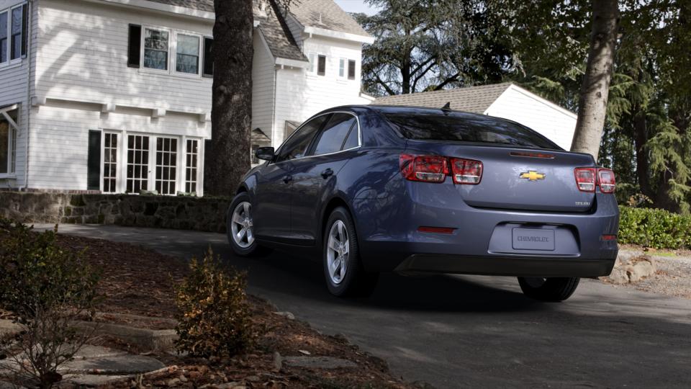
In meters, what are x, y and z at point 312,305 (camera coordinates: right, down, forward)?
(-0.29, 0.95, 7.26)

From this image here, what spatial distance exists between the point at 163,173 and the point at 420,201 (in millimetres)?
19997

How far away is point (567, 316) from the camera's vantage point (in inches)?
292

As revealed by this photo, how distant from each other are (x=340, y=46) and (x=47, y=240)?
2520cm

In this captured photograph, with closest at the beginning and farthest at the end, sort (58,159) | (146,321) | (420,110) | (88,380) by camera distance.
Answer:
1. (88,380)
2. (146,321)
3. (420,110)
4. (58,159)

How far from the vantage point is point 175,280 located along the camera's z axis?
7.53 meters

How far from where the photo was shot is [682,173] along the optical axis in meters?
35.1

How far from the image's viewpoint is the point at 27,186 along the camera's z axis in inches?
931

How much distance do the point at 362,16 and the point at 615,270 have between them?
3823cm

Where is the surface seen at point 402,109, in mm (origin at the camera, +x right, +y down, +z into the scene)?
(534, -799, 8031)

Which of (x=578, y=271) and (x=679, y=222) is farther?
(x=679, y=222)

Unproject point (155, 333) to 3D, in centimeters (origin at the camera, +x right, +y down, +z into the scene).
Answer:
(-105, 77, 471)

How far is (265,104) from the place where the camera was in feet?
92.1

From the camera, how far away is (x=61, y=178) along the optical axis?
78.4 feet

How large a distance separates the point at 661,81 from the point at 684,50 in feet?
5.27

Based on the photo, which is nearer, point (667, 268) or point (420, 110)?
point (420, 110)

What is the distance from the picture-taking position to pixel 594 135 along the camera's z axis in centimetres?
1335

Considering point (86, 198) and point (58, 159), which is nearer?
point (86, 198)

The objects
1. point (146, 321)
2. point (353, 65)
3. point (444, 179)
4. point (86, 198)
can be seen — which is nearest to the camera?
point (146, 321)

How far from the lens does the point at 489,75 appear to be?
4600cm

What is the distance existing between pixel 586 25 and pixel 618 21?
2.89 m

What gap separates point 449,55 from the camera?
4569cm

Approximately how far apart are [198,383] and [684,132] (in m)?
35.5
